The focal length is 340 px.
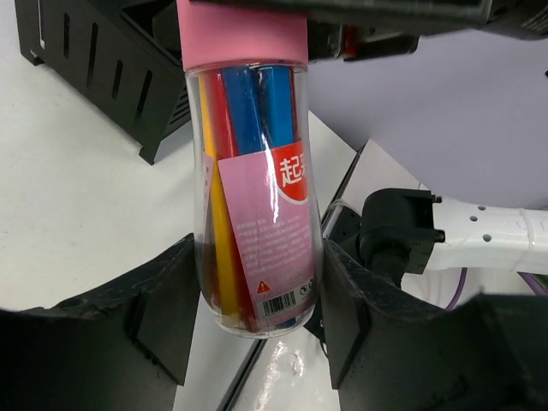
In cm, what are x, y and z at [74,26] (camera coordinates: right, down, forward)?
(-18.4, -16.8, 30.6)

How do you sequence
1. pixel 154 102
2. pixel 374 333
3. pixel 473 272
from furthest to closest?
1. pixel 473 272
2. pixel 154 102
3. pixel 374 333

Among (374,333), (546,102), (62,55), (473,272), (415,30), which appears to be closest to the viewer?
(374,333)

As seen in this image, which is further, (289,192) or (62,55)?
(62,55)

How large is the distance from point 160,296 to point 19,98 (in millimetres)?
369

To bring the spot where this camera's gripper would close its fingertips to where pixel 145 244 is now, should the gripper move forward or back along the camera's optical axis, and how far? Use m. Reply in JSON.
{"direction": "forward", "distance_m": 0.187}

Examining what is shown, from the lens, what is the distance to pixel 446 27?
95mm

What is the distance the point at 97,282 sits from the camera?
299mm

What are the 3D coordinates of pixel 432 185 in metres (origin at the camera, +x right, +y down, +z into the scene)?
(0.301, -0.044, 0.635)

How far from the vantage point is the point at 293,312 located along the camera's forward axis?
11.8 centimetres

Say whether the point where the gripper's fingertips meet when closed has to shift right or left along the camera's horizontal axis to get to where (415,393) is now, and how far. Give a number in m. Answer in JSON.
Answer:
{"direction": "right", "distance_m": 0.030}

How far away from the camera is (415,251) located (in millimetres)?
323

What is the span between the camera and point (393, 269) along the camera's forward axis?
32.5 cm

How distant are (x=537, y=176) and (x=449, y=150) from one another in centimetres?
14.2

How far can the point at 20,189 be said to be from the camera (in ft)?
0.995

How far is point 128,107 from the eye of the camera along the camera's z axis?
0.339m

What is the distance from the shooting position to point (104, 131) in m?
0.374

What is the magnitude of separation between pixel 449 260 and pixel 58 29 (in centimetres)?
43.6

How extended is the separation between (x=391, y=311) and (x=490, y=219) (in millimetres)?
307

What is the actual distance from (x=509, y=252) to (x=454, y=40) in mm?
331

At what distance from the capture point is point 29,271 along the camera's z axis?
277 mm

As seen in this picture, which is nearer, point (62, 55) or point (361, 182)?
point (62, 55)

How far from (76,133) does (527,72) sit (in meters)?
0.586

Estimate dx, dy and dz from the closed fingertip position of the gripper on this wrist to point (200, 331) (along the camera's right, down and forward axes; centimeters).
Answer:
(-6.5, 10.2, 17.4)

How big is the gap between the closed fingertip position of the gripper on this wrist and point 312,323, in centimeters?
26.1

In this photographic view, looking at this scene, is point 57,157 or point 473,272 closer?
point 57,157

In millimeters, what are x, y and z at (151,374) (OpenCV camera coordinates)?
(-32, 43, 86)
